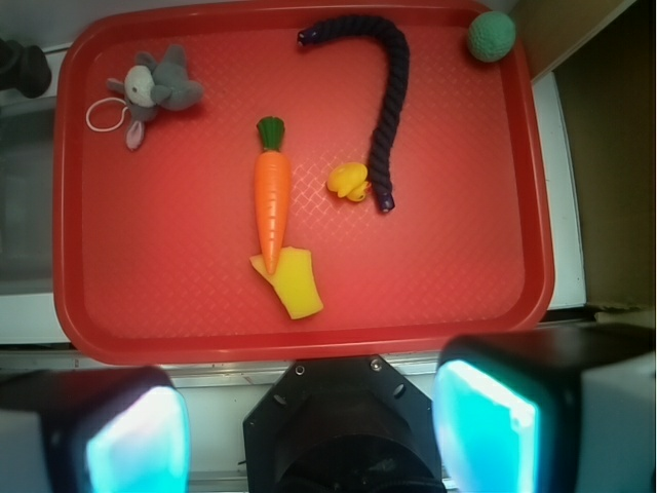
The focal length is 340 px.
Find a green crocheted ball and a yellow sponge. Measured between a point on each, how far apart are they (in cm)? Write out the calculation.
Green crocheted ball: at (492, 35), depth ~ 26.2 cm
Yellow sponge: at (291, 280), depth ~ 24.5 cm
Gap in the image plane ~ 25.7 cm
Depth gap = 26.2 - 24.5 = 1.7 cm
Distance = sqrt(gap in the image plane**2 + depth gap**2) = sqrt(25.7**2 + 1.7**2) = 25.8 cm
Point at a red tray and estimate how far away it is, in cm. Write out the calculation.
Position in the image: (307, 344)
Edge pixels: (55, 192), (541, 163)
Span in pixels = sqrt((541 - 55)**2 + (192 - 163)**2) = 487 px
Physical span ~ 40.0 cm
Distance from the camera = focal length * physical span / span in pixels = 340 * 40.0 / 487 = 27.9 cm
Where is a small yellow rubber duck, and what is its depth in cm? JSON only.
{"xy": [351, 181], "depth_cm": 25.5}
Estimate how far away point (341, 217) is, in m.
0.276
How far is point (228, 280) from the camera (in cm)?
27.1
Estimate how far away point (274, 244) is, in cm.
24.3
